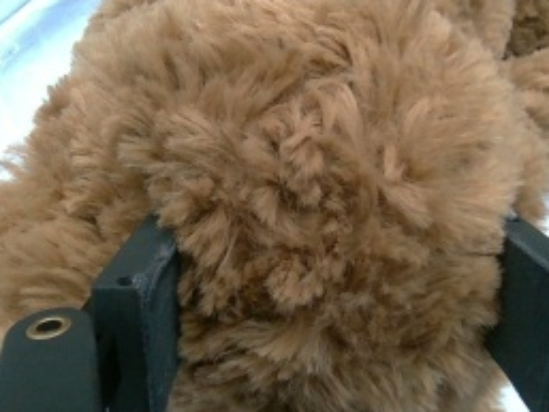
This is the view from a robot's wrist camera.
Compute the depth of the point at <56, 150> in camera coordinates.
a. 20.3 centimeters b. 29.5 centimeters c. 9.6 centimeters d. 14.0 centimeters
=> c
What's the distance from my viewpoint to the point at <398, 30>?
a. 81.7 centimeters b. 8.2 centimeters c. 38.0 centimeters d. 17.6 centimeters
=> b
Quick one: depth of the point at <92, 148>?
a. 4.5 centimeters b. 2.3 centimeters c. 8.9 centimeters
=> c
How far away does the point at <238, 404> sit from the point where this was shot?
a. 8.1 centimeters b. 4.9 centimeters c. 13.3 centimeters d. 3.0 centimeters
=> a
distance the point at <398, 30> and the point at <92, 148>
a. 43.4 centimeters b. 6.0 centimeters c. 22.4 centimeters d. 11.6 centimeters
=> b
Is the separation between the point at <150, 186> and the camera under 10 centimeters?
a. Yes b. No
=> a
